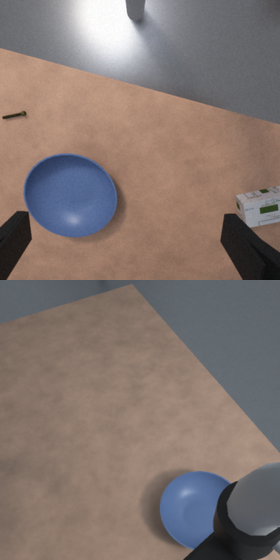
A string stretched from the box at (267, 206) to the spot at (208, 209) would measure 10.7 cm.
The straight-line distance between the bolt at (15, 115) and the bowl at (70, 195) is 18.8 cm.
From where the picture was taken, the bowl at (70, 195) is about 42.3 cm away.
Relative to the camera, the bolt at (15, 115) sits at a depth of 37.4 cm.
